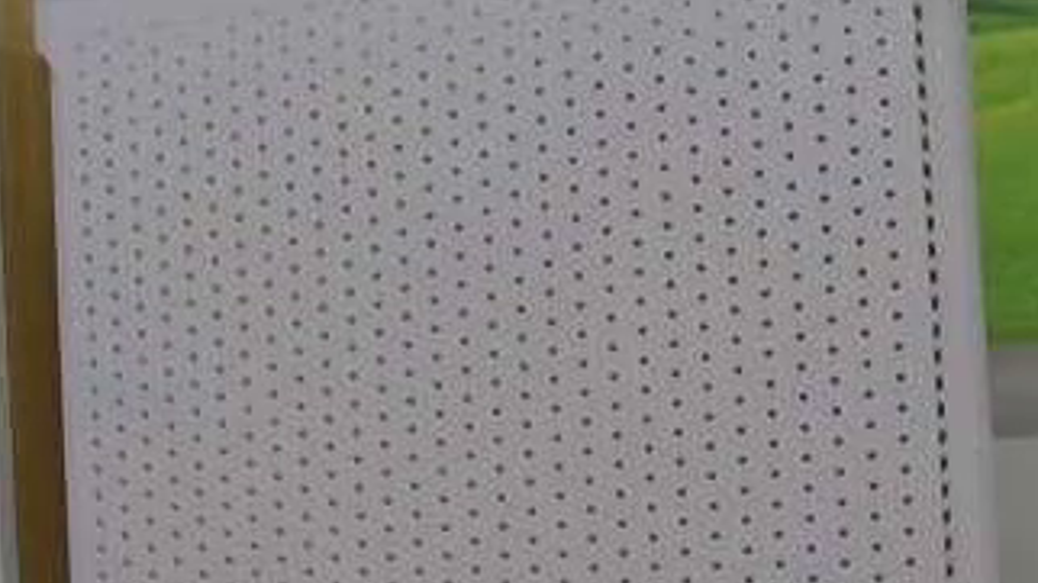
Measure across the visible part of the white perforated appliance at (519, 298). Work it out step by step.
Real size ≈ 53.5 cm
Edge pixels: (62, 323), (979, 274)
Size in pixels = √((979 − 62)² + (323 − 274)²) = 918 px
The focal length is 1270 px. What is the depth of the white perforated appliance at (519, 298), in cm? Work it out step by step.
Depth = focal length × real size ÷ size in pixels = 1270 × 53.5 ÷ 918 = 74.0 cm
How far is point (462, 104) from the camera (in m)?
0.705
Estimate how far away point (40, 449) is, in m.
0.818
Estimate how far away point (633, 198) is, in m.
0.684
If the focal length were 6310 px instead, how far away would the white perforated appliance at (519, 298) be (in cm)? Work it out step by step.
Depth = focal length × real size ÷ size in pixels = 6310 × 53.5 ÷ 918 = 367.7 cm
